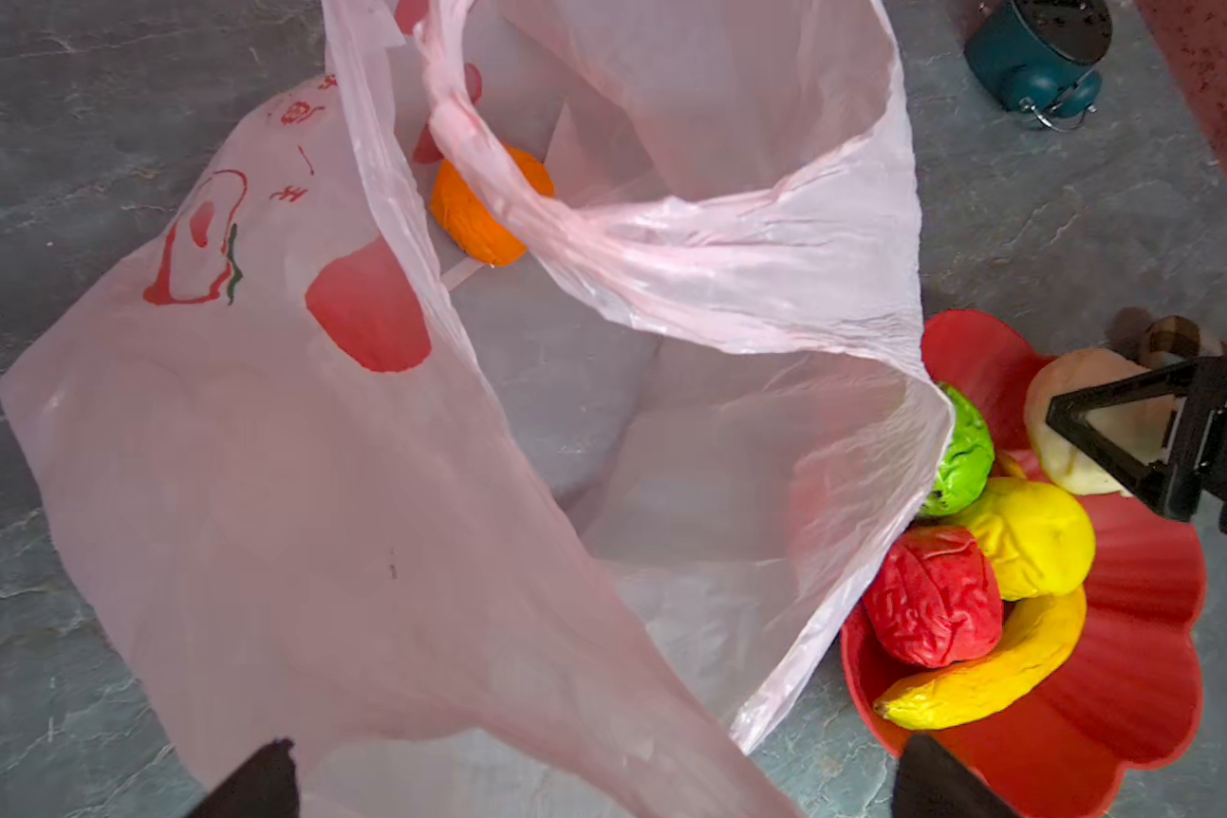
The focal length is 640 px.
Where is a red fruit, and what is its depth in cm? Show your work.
Pixel: (934, 600)
Edge pixels: (866, 617), (994, 576)
Size in the image = √((994 − 866)² + (617 − 576)²) = 134 px
Actual size ≈ 6.5 cm
Distance = focal length × actual size ÷ size in the image = 640 × 6.5 ÷ 134 = 31.0 cm
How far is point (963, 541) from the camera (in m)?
0.332
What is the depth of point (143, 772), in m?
0.283
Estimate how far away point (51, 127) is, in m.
0.359
